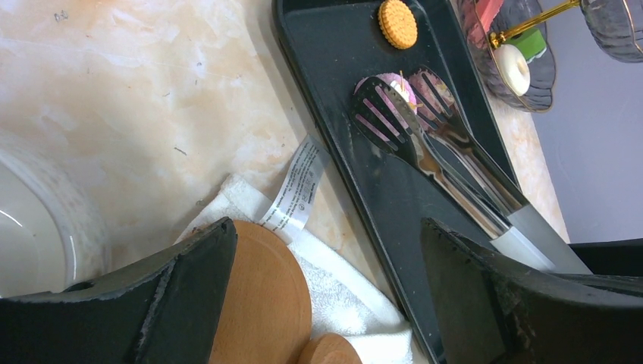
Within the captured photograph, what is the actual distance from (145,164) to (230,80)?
0.07m

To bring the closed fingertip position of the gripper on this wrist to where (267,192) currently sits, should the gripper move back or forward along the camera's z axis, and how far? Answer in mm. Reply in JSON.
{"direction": "forward", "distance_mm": 61}

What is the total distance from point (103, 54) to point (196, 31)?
0.05m

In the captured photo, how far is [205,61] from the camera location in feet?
0.66

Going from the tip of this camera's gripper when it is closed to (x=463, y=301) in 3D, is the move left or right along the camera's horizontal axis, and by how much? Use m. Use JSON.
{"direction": "right", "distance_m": 0.043}

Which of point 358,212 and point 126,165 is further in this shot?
point 358,212

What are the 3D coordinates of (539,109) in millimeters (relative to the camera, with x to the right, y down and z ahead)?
(286, -98, 437)

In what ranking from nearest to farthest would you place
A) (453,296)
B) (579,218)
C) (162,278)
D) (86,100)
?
(162,278) → (453,296) → (86,100) → (579,218)

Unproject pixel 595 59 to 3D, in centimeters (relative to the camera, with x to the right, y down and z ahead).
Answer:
(41.2, -18.8, 49.7)

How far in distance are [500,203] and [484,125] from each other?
0.634 ft

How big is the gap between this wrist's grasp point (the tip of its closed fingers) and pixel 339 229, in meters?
0.09

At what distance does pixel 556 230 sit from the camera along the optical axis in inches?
19.59

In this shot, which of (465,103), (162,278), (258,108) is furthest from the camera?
(465,103)

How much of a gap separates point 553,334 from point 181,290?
0.296 feet

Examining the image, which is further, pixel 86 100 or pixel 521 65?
pixel 521 65

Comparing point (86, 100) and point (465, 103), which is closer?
point (86, 100)

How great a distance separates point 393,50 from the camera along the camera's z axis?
0.32 metres

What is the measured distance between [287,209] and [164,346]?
0.397 ft

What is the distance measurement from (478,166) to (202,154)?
0.17m

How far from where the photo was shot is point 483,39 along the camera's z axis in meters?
0.36

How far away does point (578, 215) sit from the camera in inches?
22.85

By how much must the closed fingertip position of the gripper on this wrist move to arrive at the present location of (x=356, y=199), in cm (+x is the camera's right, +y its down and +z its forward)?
(2.0, -0.7, 7.8)

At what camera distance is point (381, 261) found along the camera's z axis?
258 millimetres

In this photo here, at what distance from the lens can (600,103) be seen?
1.671ft

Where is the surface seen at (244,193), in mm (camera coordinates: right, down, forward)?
(-49, 7, 196)

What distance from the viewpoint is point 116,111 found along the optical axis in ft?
0.55

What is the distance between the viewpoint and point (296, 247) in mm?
213
